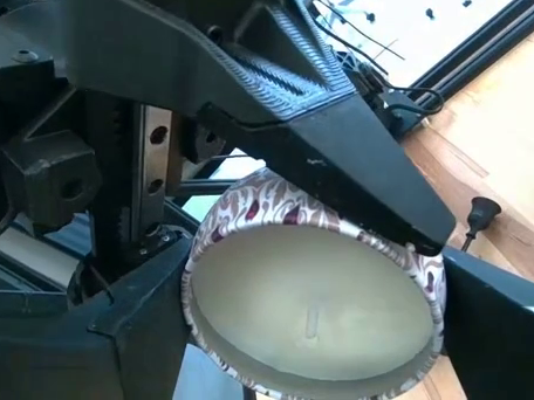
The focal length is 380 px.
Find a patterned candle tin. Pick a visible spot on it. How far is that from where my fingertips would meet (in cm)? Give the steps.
Where the fingertips would meet: at (317, 256), depth ≈ 10.9 cm
Patterned candle tin: at (285, 271), depth ≈ 9.6 cm
Ahead = object depth - fingertip depth = 9.6 - 10.9 = -1.3 cm
Right of the fingertips ≈ -0.9 cm
Down from the fingertips ≈ 0.2 cm
Total distance = sqrt(ahead^2 + right^2 + down^2) = sqrt((-1.3)^2 + (-0.9)^2 + 0.2^2) = 1.6 cm
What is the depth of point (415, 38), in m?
2.516
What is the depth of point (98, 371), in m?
0.056
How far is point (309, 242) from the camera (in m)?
0.090
